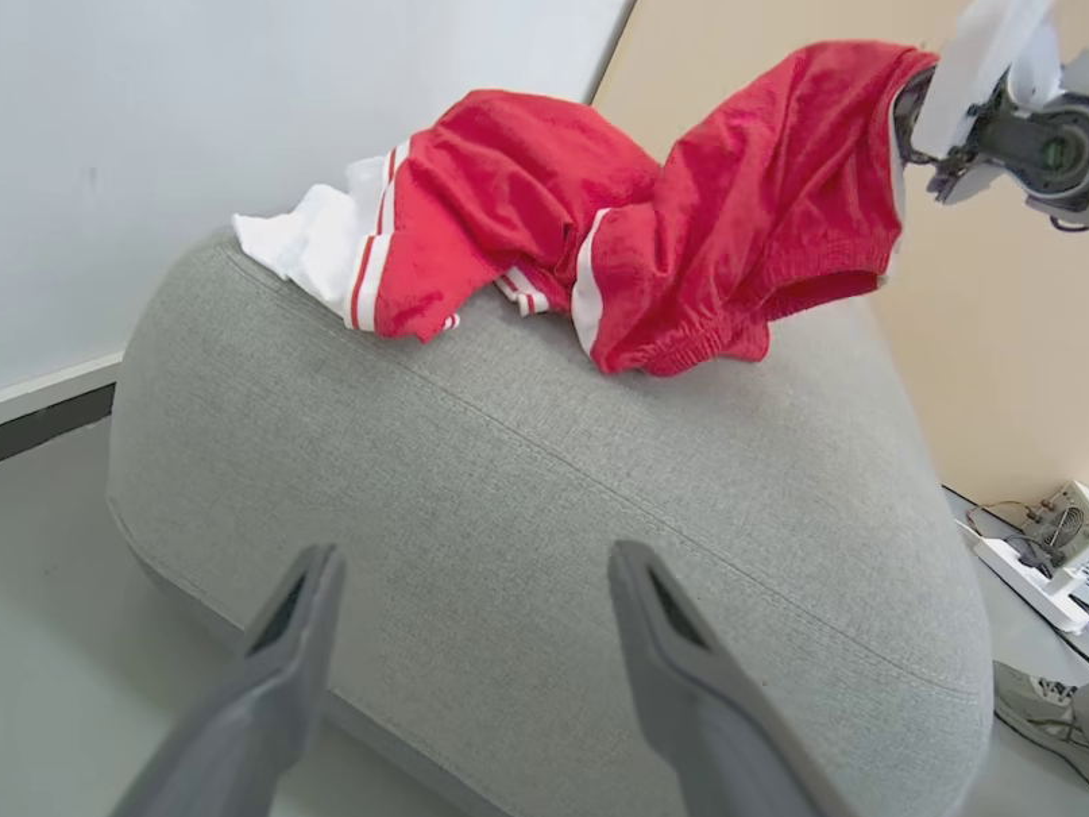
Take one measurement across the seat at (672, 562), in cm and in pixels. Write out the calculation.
True span: about 51.6 cm
Edges: (192, 250), (982, 763)
Apparent span = sqrt((982 - 192)^2 + (763 - 250)^2) = 942 px
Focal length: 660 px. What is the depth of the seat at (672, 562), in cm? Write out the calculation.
Depth = focal length * true span / apparent span = 660 * 51.6 / 942 = 36.2 cm
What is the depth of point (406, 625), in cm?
37.4
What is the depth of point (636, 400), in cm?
36.4
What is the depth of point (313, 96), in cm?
71.0
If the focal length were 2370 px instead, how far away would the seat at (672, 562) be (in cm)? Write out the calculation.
Depth = focal length * true span / apparent span = 2370 * 51.6 / 942 = 129.8 cm
